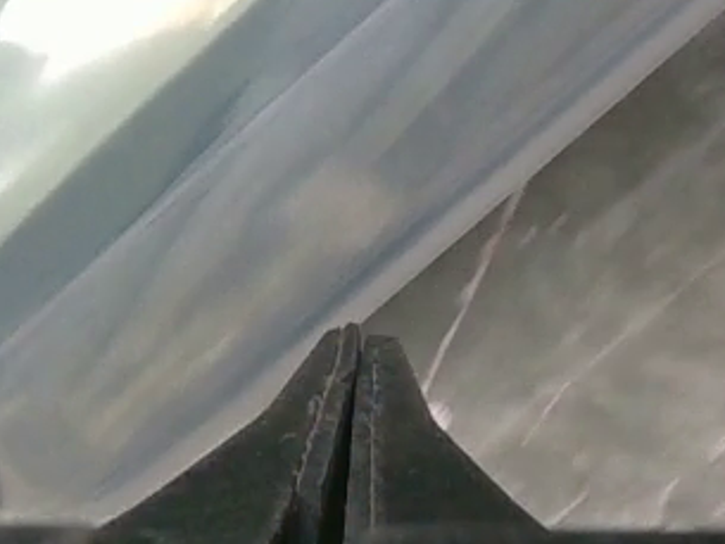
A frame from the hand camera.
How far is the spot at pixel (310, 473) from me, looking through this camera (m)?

0.093 m.

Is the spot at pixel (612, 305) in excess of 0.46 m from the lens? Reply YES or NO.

NO.

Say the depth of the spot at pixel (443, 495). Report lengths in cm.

8.8 cm.

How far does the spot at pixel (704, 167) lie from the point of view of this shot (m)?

0.299 m.

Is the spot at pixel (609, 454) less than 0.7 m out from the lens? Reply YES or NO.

YES.

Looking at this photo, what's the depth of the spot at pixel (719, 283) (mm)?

298 mm.

